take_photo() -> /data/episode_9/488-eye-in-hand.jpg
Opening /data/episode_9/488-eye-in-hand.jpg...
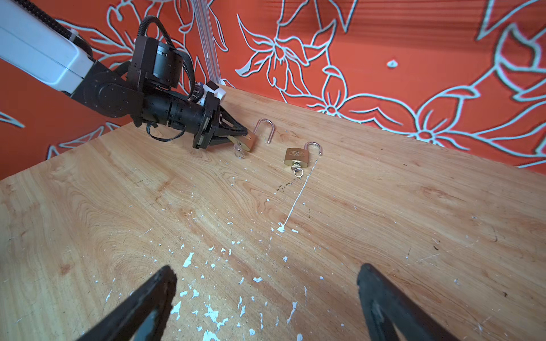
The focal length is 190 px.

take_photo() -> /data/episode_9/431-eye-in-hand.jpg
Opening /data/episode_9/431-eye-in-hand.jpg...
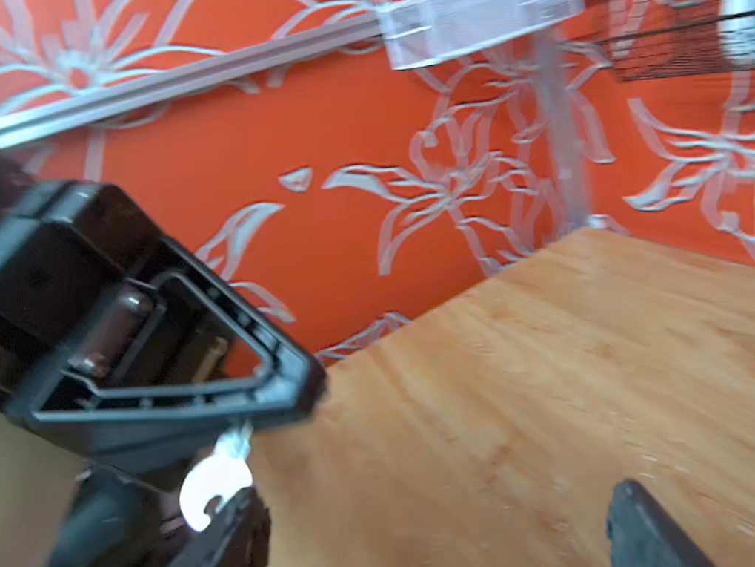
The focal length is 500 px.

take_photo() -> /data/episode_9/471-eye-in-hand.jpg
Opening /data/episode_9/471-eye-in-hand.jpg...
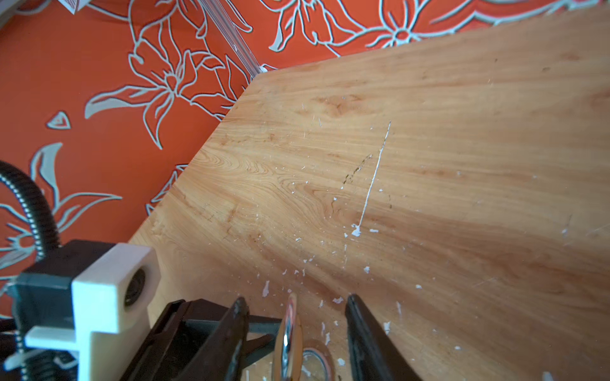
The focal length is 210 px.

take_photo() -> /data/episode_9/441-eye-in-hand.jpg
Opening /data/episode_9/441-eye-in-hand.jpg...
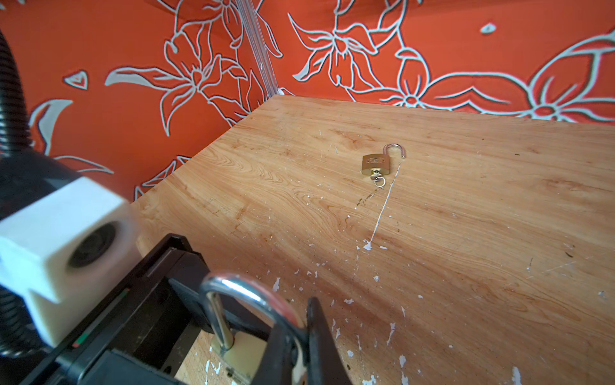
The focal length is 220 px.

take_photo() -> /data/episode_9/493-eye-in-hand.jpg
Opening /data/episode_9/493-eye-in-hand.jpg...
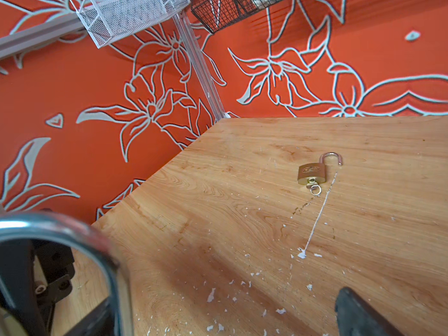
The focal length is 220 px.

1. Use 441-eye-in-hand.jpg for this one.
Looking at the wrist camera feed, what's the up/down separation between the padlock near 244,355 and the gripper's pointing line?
Down by 3.8 cm.
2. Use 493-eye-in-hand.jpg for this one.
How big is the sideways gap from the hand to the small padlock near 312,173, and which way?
Right by 15.1 cm.
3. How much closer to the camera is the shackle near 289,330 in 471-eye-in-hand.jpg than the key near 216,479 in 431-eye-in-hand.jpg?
3.3 cm.
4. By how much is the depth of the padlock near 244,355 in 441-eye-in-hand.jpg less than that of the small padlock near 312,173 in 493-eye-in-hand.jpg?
28.4 cm.
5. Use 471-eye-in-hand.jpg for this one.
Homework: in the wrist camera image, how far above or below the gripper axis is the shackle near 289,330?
Down by 2.0 cm.
